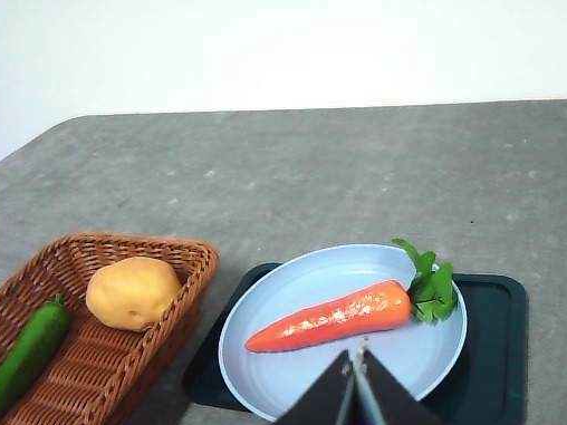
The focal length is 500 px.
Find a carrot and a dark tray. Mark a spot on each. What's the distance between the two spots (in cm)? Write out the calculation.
Carrot: pixel (376, 307), depth ~ 39.1 cm
Dark tray: pixel (478, 398), depth ~ 36.0 cm
Gap in the image plane ~ 9.5 cm
Depth gap = 39.1 - 36.0 = 3.1 cm
Distance = sqrt(gap in the image plane**2 + depth gap**2) = sqrt(9.5**2 + 3.1**2) = 10.0 cm
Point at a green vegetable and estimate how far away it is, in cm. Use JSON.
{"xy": [39, 339], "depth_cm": 42.8}
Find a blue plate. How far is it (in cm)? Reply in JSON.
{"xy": [419, 351], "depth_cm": 39.3}
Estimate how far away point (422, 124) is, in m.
0.706
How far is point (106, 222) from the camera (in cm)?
63.1
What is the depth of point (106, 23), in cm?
79.6
